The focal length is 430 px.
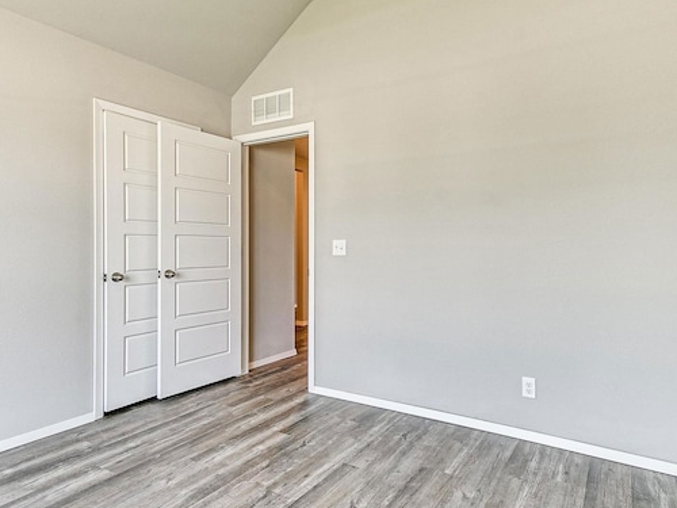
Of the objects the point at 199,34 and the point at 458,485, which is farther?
the point at 199,34

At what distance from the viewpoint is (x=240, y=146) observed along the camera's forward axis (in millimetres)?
3873

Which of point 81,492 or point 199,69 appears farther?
point 199,69

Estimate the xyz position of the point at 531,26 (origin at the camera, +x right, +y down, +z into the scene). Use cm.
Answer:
(117, -138, 253)

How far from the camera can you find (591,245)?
2354 millimetres

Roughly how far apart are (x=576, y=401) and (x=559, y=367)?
20 centimetres

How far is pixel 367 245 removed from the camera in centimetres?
322

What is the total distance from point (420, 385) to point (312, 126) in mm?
2159

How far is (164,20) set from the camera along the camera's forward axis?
3.03m

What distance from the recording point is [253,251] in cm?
414

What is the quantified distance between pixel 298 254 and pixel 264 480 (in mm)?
4412

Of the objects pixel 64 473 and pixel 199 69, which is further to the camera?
pixel 199 69

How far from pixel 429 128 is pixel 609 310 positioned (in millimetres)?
1585

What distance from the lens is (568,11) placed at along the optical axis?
2405 mm

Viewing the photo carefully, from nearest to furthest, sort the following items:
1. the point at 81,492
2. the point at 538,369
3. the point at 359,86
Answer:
the point at 81,492 < the point at 538,369 < the point at 359,86

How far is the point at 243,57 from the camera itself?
11.9ft

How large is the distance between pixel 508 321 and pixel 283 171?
9.07 feet

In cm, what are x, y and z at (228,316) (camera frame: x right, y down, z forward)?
(-97, 55, 380)

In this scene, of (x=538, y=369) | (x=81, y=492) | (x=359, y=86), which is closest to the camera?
(x=81, y=492)

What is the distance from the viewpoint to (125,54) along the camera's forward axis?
3134mm

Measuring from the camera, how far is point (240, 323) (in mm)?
3939

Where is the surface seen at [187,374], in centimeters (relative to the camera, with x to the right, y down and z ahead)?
(-121, 96, 348)

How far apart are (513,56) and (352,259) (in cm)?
175
